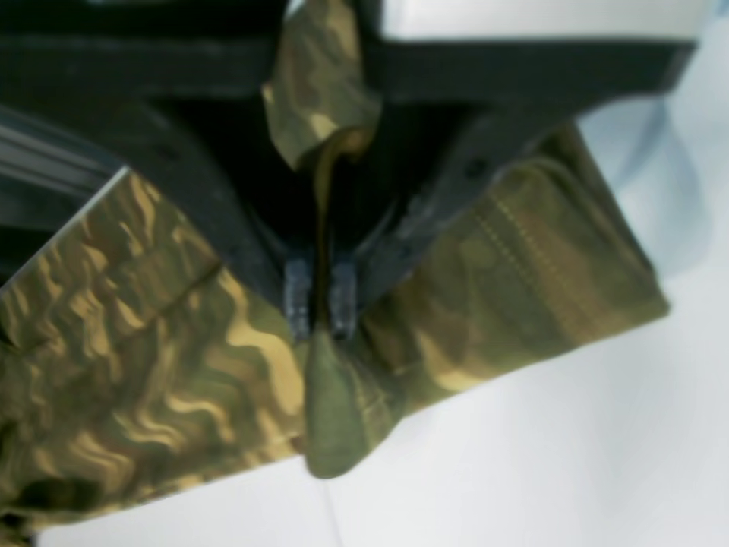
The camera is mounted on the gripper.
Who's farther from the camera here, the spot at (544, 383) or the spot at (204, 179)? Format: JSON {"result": "spot at (544, 383)"}
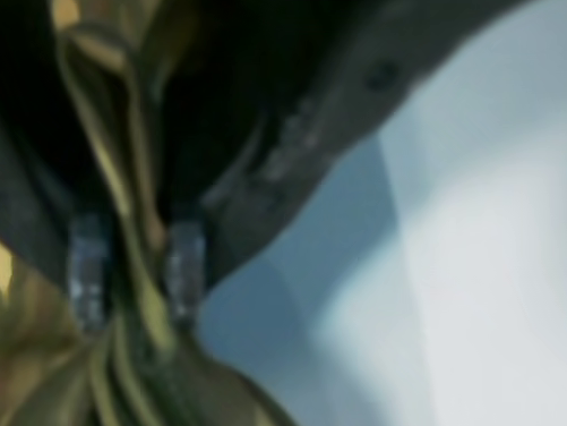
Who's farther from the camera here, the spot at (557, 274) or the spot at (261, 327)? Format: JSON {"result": "spot at (261, 327)"}
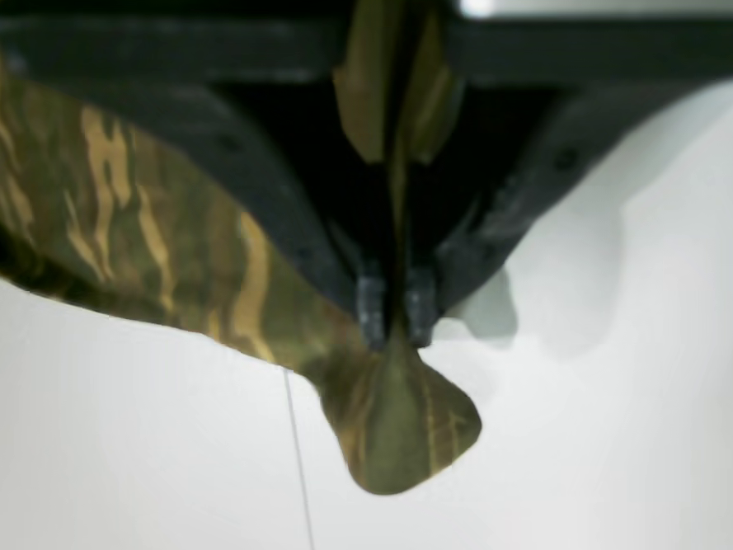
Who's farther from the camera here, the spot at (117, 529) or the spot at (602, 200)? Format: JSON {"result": "spot at (117, 529)"}
